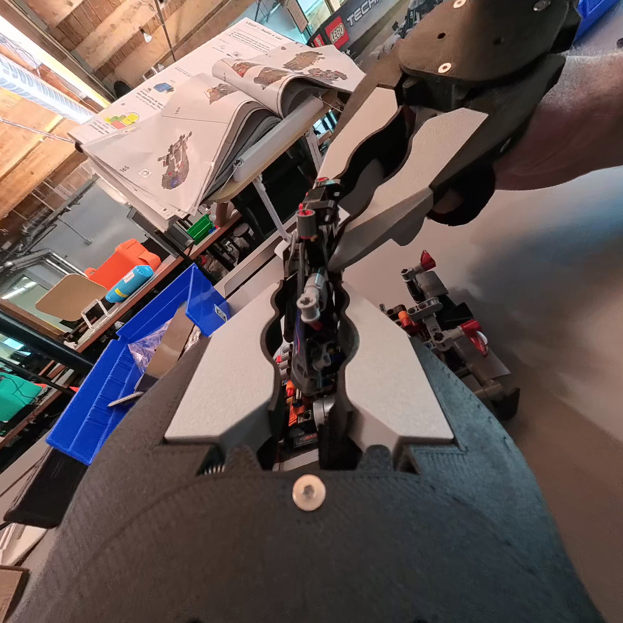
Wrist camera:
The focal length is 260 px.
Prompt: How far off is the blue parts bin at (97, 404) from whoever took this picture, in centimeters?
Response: 36.4 cm.

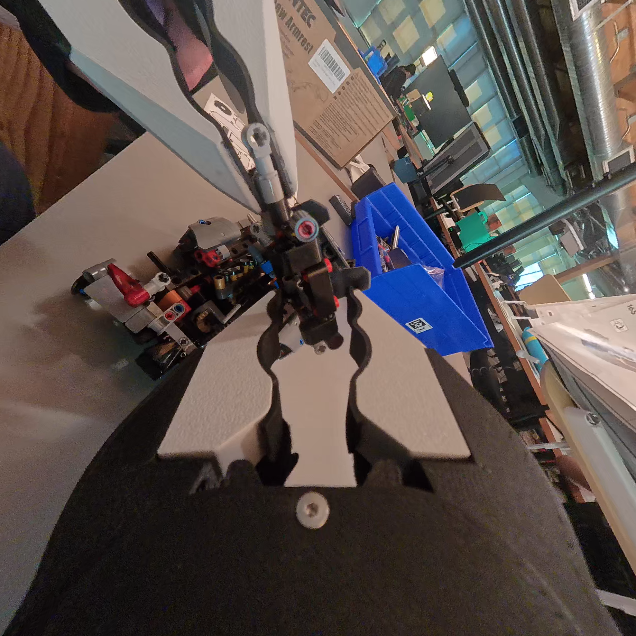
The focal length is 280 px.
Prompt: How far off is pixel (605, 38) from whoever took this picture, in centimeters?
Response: 325.6 cm.

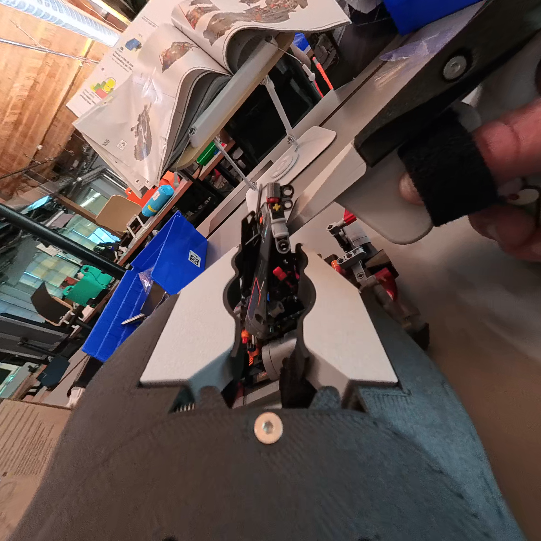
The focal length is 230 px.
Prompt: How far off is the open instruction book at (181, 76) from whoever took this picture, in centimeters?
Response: 32.7 cm.

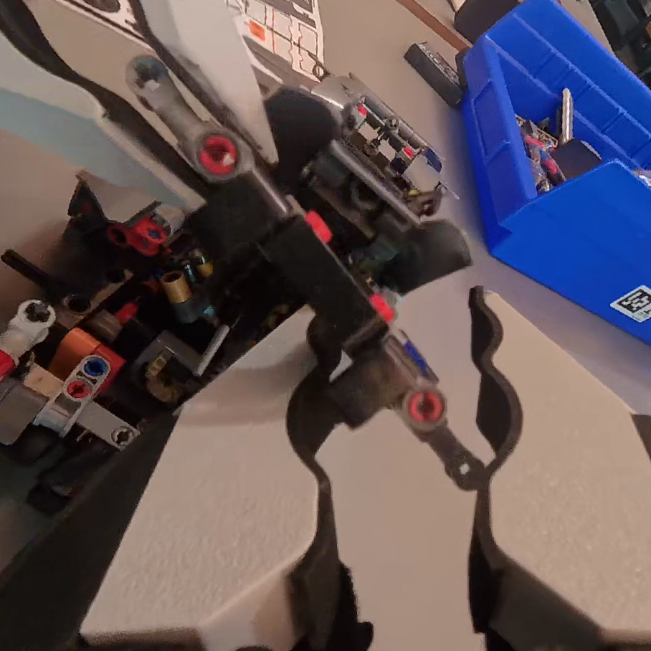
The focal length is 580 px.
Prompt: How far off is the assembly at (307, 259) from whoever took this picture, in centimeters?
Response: 9.9 cm.

